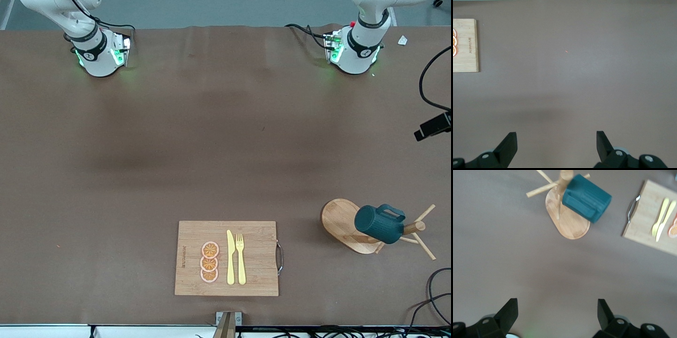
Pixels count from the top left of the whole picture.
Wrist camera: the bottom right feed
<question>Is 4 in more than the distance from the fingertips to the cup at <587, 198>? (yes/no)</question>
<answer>no</answer>
